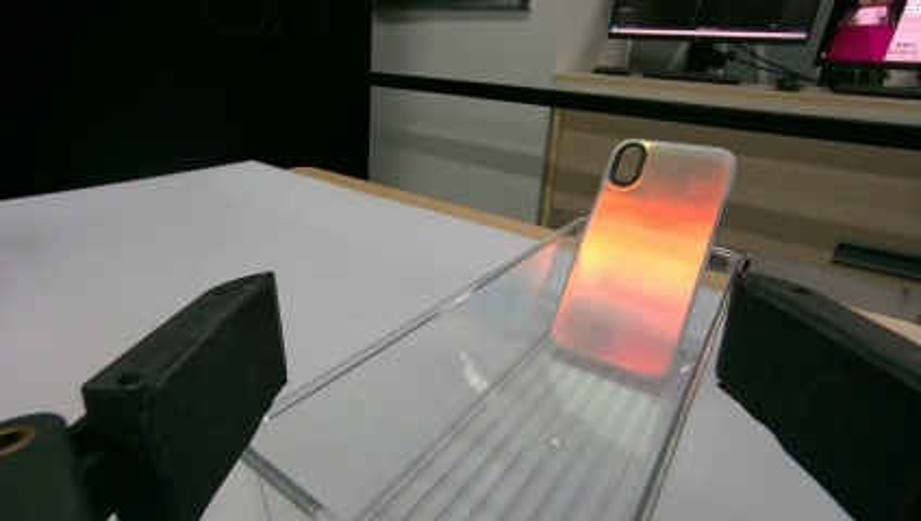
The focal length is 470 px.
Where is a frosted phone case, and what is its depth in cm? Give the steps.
Position in the image: (665, 181)
Opposite edges: (606, 361), (679, 143)
Apparent size = √((679 − 606)² + (361 − 143)²) = 230 px
True size ≈ 14.3 cm
Depth = focal length × true size ÷ apparent size = 470 × 14.3 ÷ 230 = 29.2 cm
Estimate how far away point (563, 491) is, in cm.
19.8
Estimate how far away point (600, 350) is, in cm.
28.1
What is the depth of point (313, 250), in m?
0.422
